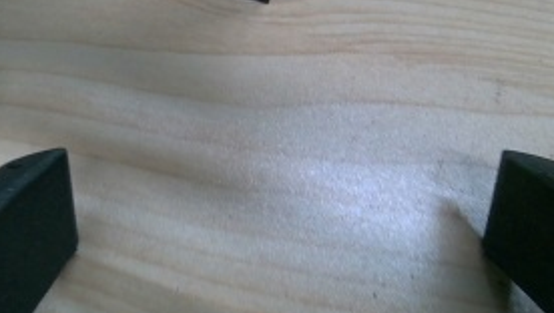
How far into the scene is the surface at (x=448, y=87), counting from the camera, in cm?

Depth: 15.9 centimetres.

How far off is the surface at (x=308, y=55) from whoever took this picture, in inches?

About 6.2 inches.

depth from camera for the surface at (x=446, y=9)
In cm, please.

I'd estimate 17.2 centimetres.

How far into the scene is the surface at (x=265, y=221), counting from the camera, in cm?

Around 13.6 centimetres.

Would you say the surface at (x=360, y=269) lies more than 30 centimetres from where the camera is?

no

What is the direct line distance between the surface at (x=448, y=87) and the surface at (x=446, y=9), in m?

It's about 0.036 metres.

